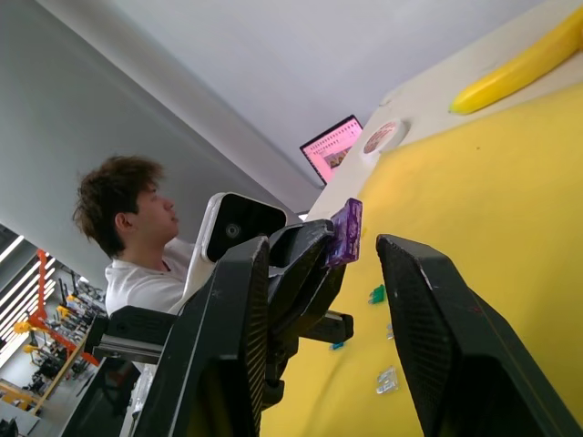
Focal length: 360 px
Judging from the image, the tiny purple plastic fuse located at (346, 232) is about 1.9 cm long.
